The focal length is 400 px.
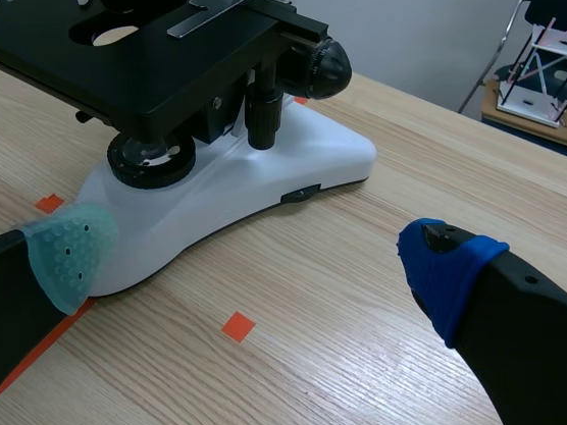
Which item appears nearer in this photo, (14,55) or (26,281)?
(26,281)

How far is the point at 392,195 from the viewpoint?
410 millimetres

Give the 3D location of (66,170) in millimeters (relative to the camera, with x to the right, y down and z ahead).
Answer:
(-213, -41, 393)

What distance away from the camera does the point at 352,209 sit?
0.39 meters

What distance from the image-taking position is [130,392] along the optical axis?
0.27 metres

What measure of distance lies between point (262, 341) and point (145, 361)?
0.09 m

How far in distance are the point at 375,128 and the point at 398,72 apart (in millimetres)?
995

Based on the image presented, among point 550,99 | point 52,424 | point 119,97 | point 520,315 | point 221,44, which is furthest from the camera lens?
point 550,99

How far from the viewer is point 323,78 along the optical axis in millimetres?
310

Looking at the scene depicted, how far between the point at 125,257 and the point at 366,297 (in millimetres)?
192

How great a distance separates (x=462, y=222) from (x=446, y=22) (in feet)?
3.53

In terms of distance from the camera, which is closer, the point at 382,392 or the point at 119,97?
the point at 119,97

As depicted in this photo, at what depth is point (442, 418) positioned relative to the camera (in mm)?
275

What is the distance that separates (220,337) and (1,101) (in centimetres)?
38.2

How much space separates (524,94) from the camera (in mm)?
1068

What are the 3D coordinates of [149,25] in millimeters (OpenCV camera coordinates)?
(-73, -102, 219)

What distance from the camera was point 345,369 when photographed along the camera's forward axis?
0.958 ft

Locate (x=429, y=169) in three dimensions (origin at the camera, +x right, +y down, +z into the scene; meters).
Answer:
(0.161, -0.047, 0.439)

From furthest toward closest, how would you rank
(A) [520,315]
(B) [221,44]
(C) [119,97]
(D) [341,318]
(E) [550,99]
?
(E) [550,99]
(D) [341,318]
(B) [221,44]
(C) [119,97]
(A) [520,315]

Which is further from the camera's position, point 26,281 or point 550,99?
point 550,99

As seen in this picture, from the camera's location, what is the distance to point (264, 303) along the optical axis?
0.32m

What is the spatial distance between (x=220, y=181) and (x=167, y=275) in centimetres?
9.0

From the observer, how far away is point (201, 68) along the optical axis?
19.9 cm
